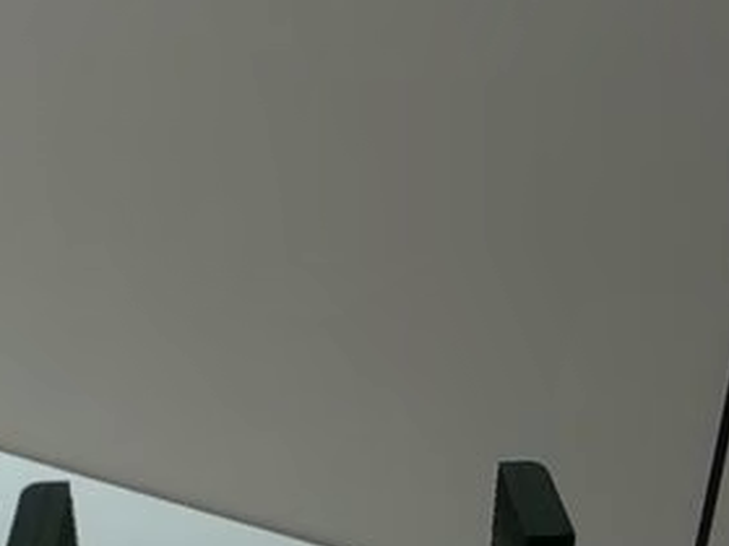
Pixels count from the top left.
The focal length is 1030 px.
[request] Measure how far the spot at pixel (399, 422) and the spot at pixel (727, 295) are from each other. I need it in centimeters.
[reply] Around 14.9 cm, point to point.
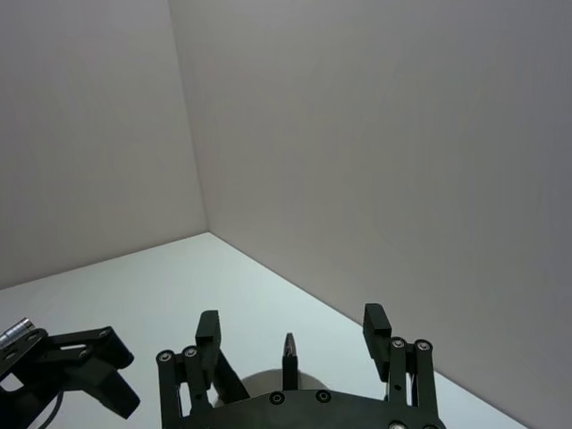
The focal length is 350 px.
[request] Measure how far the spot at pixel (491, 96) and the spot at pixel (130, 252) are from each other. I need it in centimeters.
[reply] Around 81.1 cm, point to point.
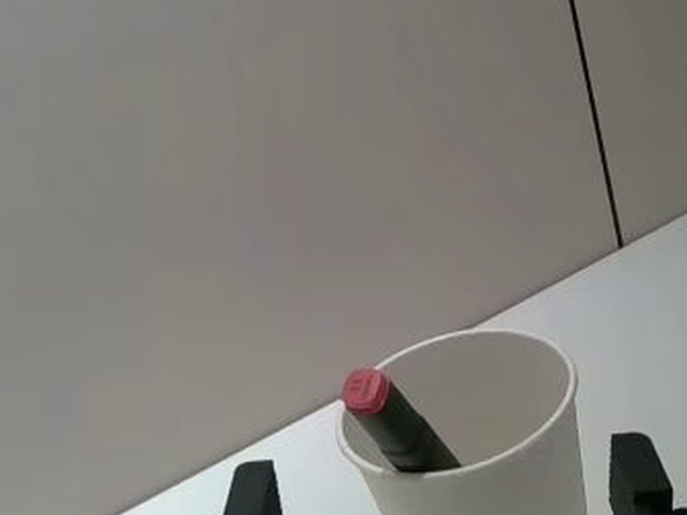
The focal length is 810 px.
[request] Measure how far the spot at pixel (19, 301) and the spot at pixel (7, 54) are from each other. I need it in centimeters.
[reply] Around 13.2 cm, point to point.
